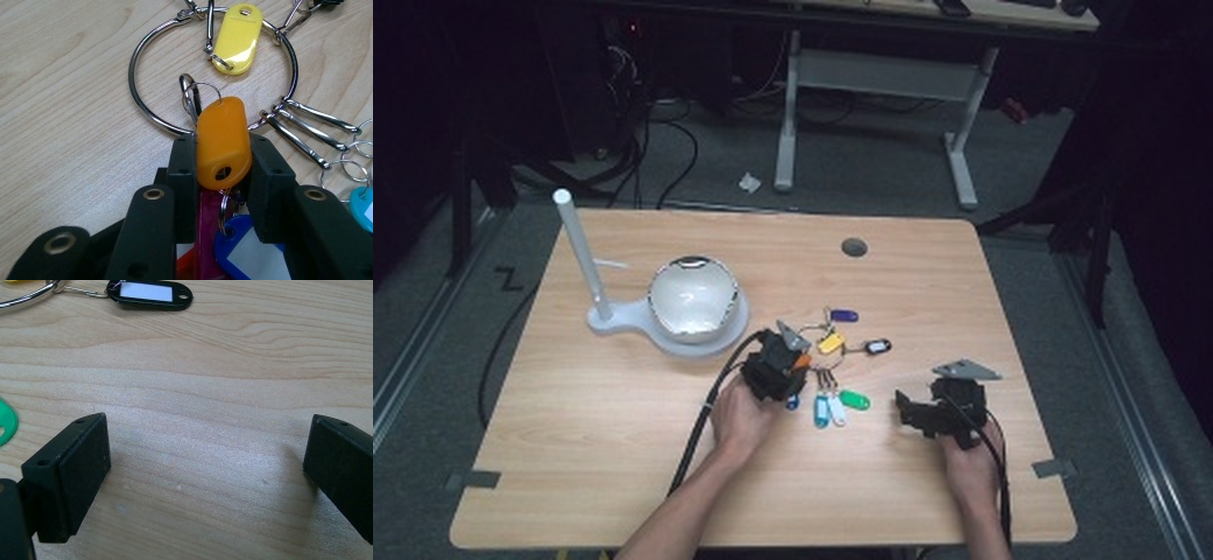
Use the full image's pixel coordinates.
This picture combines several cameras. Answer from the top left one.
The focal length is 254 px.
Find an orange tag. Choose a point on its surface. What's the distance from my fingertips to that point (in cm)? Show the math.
Where the fingertips would meet: pixel (216, 157), depth ≈ 11.4 cm
Orange tag: pixel (223, 145), depth ≈ 8.4 cm
Ahead = object depth - fingertip depth = 8.4 - 11.4 = -3.0 cm
Right of the fingertips ≈ 0.0 cm
Down from the fingertips ≈ -0.6 cm
Straight-line distance = √(ahead² + right² + down²) = √((-3.0)² + 0.0² + (-0.6)²) = 3.1 cm
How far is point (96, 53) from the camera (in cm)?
14.3
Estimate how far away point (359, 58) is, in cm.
13.8
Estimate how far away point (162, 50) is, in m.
0.14
